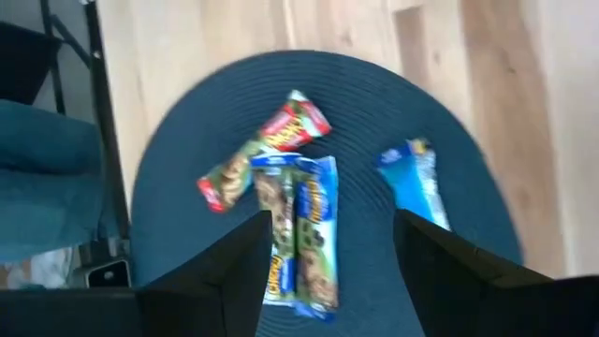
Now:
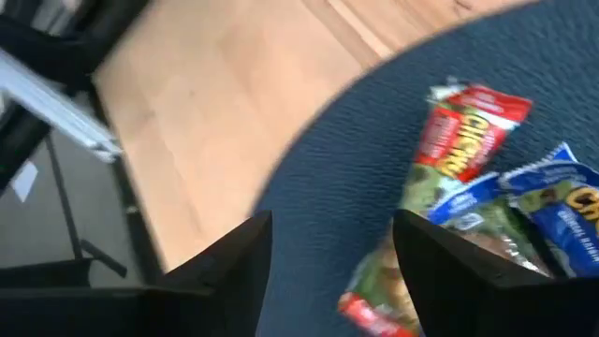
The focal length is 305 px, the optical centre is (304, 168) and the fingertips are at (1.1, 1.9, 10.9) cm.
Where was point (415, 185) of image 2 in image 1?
[252, 142]
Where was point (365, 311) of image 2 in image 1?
[208, 189]
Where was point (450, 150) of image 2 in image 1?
[277, 133]
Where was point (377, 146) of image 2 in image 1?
[249, 107]
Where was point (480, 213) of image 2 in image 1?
[281, 170]
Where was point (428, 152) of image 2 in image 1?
[267, 128]
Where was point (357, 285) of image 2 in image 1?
[210, 176]
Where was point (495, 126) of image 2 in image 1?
[306, 131]
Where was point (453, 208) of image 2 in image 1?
[269, 161]
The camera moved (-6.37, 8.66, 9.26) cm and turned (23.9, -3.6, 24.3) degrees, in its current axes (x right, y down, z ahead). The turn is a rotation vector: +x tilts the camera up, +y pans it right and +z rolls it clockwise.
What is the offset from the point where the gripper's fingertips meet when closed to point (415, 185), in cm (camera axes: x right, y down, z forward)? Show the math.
Match in image 1: (252, 142)
Lens distortion: small
Corrected for the turn = (252, 142) rotated by (-23.9, 3.6, -24.3) degrees = (290, 291)
Disparity in x = 290 − 415 = -125 px
Pixels from centre = 290 − 304 = -14 px
Depth = (focal length × move right − pixels from centre × move ahead) / disparity = (305 × (-6.37) − (-14) × 9.26) / (-125) = (-1942.85 − (-129.64)) / (-125) = -1813.21 / (-125) = 14.5 cm
Right of the camera = (x − centre x) × depth / focal length = (415 − 304) × 14.5 / 305 = 5.3 cm
Down from the camera = (y − centre y) × depth / focal length = (185 − 168) × 14.5 / 305 = 0.8 cm
From the fingertips = (right, down, depth) − fingertips = (5.3, 0.8, 14.5) − (1.1, 1.9, 10.9) = (4.2, -1.1, 3.6) cm
Is that point where the fingertips would close? no
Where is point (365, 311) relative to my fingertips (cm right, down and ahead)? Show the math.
Match in image 1: (208, 189)
Lens distortion: small
Corrected for the turn = (208, 189) rotated by (-23.9, 3.6, -24.3) degrees = (264, 365)
Disparity in x = 264 − 365 = -101 px
Pixels from centre = 264 − 304 = -40 px
Depth = (focal length × move right − pixels from centre × move ahead) / disparity = (305 × (-6.37) − (-40) × 9.26) / (-101) = (-1942.85 − (-370.4)) / (-101) = -1572.45 / (-101) = 15.6 cm
Right of the camera = (x − centre x) × depth / focal length = (365 − 304) × 15.6 / 305 = 3.1 cm
Down from the camera = (y − centre y) × depth / focal length = (311 − 168) × 15.6 / 305 = 7.3 cm
From the fingertips = (right, down, depth) − fingertips = (3.1, 7.3, 15.6) − (1.1, 1.9, 10.9) = (2.0, 5.4, 4.7) cm
Is that point where the fingertips would close? no
